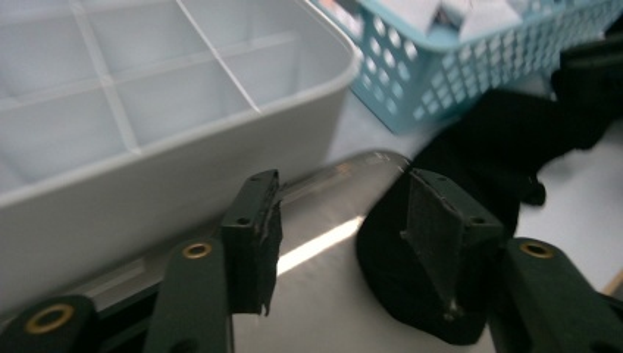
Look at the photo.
the depth at the spot at column 179, row 55? Tell me briefly.
Answer: Its depth is about 25.9 cm.
How far is the lid @ column 323, row 243 from where the picture was taken? Tell me briefly.
Answer: Estimated at 18.5 cm.
Going by depth from the camera, is the spot at column 331, row 46 the nearer one relative to the spot at column 78, row 78? Yes or no?
Answer: Yes.
How far back from the lens is the sock @ column 485, row 147? Tell me briefly.
Answer: That's 22.6 cm.
depth check: the spot at column 190, row 255 vs the spot at column 515, row 203, which is farther
Tell me briefly.
Answer: The spot at column 515, row 203 is further.
Please verify whether the lens is less than 6 cm from the spot at column 315, row 328. Yes or no?
Answer: No.
How much distance separates the camera from the spot at column 356, row 318? Tell me briefly.
Answer: 16.3 cm.
